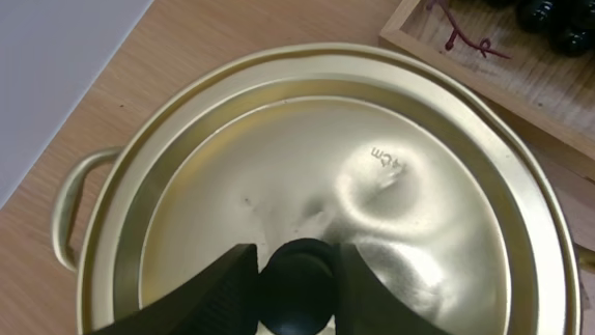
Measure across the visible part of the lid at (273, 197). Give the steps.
Actual span ≈ 15.7 cm
Opposite edges: (113, 170), (571, 247)
Span in the image = √((571 − 113)² + (247 − 170)²) = 464 px
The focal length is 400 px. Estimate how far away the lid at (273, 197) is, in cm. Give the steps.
Distance = focal length × actual span / span in the image = 400 × 15.7 / 464 = 13.5 cm
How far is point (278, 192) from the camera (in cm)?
14.4
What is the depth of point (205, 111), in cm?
14.6
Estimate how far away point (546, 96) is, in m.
0.21
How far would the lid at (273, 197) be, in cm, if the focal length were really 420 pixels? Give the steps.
Distance = focal length × actual span / span in the image = 420 × 15.7 / 464 = 14.2 cm
